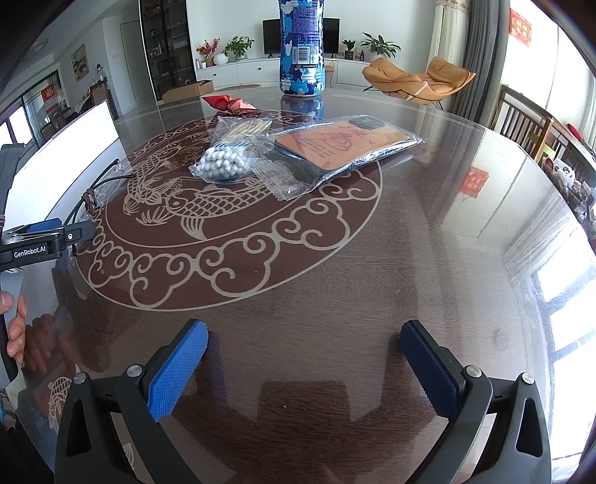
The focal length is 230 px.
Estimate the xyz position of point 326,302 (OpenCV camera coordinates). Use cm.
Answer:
(1.6, 2.9, 13.7)

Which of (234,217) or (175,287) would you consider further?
(234,217)

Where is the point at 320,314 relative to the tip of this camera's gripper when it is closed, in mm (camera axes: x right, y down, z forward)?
(11, -2, 4)

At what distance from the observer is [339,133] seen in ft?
0.76

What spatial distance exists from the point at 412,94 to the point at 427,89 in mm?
145

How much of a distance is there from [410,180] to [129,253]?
284 millimetres

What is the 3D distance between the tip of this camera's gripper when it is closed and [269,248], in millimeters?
58

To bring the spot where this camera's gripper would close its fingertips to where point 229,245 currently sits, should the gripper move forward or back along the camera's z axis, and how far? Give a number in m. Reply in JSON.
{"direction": "forward", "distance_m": 0.035}

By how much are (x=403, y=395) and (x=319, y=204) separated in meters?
0.16

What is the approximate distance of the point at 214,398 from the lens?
10.2 centimetres

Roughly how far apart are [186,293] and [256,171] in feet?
0.44

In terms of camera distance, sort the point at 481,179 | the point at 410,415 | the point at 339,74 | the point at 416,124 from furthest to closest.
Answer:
the point at 339,74 → the point at 416,124 → the point at 481,179 → the point at 410,415

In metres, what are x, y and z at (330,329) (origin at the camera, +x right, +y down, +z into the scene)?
(0.017, 0.042, 0.127)

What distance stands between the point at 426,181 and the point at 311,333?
0.20m

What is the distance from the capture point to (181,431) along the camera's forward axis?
0.09 meters

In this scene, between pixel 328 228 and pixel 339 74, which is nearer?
pixel 328 228

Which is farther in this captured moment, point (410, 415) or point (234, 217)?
point (234, 217)

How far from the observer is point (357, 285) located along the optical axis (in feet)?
0.47

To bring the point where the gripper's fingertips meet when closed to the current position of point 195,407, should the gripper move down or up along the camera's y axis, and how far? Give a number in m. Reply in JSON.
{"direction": "down", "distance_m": 0.048}

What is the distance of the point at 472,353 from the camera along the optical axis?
11.0 centimetres

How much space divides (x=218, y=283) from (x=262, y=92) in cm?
49.8

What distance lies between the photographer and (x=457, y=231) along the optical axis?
0.566 ft

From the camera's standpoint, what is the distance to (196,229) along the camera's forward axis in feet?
0.57

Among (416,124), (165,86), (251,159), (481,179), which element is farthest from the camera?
(165,86)

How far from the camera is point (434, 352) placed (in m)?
0.08

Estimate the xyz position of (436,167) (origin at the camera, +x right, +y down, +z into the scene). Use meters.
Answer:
(0.170, -0.111, 0.236)

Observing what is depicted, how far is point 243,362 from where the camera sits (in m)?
0.12
